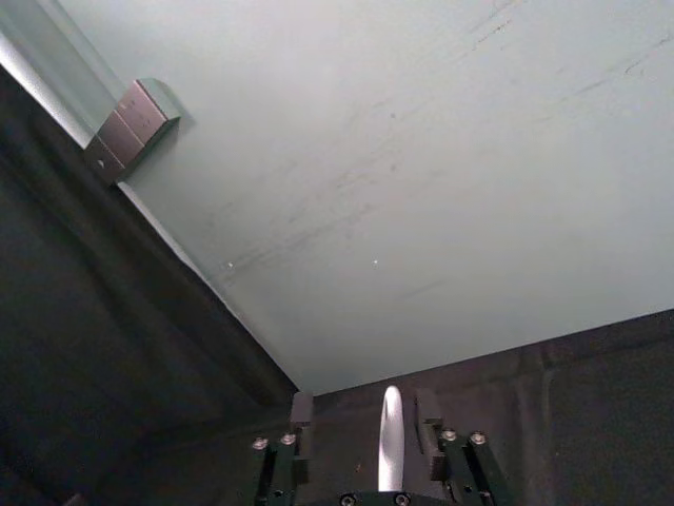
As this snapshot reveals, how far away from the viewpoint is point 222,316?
948 mm

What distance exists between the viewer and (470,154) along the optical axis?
62.4cm

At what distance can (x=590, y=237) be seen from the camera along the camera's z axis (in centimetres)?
62.9

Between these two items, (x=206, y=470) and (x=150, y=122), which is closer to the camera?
(x=206, y=470)

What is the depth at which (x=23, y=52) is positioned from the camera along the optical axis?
770mm

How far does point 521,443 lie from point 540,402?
40 millimetres

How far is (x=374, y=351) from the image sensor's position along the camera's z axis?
0.92 meters

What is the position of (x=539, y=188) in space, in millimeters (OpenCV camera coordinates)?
(302, -97, 615)

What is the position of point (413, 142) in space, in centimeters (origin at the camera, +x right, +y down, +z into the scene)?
(11.9, -17.2, 64.5)

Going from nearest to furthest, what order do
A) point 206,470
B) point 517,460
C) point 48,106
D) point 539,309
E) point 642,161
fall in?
point 517,460, point 642,161, point 206,470, point 539,309, point 48,106

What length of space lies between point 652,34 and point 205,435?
834 millimetres

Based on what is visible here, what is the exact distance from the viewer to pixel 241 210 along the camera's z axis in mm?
836

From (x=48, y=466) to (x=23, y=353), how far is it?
208 millimetres

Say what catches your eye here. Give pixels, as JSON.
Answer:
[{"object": "handle", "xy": [389, 436]}]

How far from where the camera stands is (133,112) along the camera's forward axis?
75.3 cm

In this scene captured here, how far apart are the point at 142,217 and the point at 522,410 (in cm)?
82.7

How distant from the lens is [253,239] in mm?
868

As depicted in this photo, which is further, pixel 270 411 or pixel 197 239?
pixel 197 239
